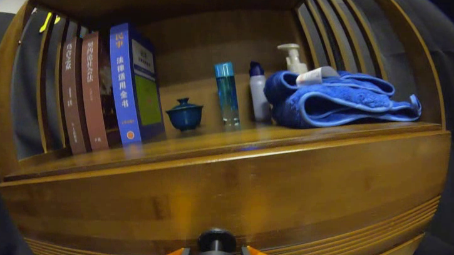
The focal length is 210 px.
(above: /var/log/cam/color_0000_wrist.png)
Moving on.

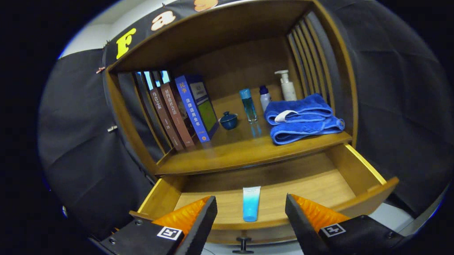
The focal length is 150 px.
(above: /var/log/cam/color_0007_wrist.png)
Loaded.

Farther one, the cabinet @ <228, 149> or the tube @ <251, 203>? The cabinet, by depth.
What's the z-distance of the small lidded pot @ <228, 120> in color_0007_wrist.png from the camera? Close to 512 millimetres.
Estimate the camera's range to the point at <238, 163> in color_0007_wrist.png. I'd say 300 millimetres.
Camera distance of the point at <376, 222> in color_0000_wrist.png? 128 millimetres, roughly.
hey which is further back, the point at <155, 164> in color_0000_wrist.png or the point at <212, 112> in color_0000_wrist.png The more distant is the point at <212, 112> in color_0000_wrist.png.
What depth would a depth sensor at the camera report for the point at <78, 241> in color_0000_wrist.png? Roughly 126 millimetres from the viewpoint.
